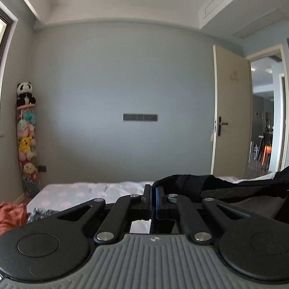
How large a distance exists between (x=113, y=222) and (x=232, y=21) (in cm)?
245.1

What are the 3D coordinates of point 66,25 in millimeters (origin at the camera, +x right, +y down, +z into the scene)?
(-1109, -1647, 1676)

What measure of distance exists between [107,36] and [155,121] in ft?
4.346

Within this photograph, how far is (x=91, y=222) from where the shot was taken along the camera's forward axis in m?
0.073

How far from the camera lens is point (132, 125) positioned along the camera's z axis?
6.618 feet

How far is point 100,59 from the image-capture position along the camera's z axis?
184.4cm

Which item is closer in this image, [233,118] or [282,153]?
[233,118]

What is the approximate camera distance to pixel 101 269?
0.042 metres

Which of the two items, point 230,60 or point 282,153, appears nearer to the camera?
point 230,60

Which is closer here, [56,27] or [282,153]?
[56,27]

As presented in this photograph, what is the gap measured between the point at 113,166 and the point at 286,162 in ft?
7.190

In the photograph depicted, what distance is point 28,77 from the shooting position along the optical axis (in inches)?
66.41

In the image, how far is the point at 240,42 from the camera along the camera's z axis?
2.017m

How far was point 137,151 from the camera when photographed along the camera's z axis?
2.047m

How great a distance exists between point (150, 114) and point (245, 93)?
1.476 metres

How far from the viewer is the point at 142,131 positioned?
2039mm

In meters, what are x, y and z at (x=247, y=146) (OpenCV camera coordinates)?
(1.577, 0.017, 2.189)
